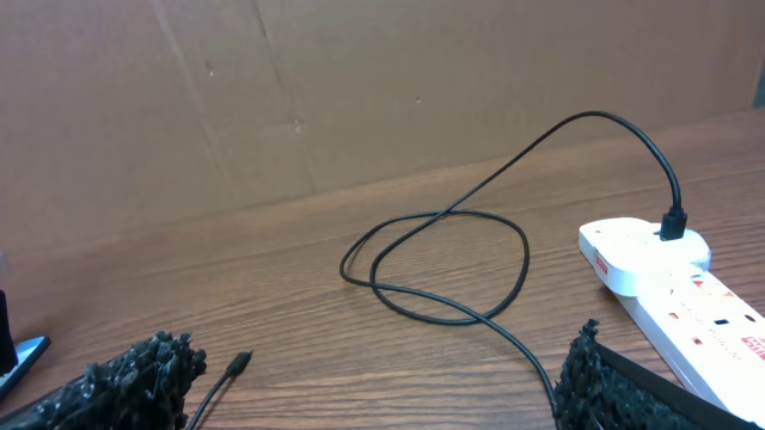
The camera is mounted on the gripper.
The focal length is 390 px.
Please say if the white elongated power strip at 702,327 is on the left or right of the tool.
right
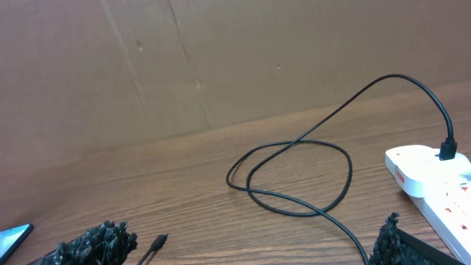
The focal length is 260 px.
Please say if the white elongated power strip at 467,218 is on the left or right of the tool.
right
